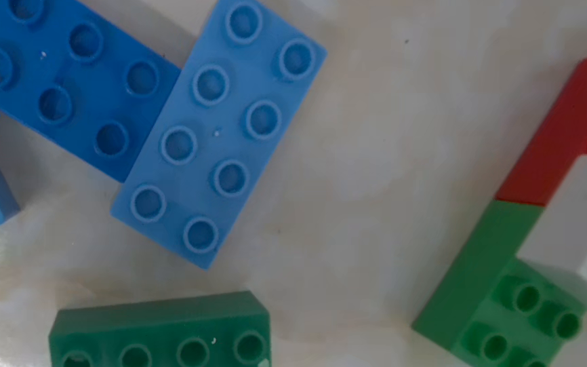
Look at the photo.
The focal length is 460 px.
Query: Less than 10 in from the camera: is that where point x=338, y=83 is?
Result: yes
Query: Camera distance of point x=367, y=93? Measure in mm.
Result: 163 mm
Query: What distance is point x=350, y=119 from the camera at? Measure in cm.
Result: 16.1 cm
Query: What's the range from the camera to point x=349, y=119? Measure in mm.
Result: 161 mm
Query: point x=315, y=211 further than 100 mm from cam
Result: yes
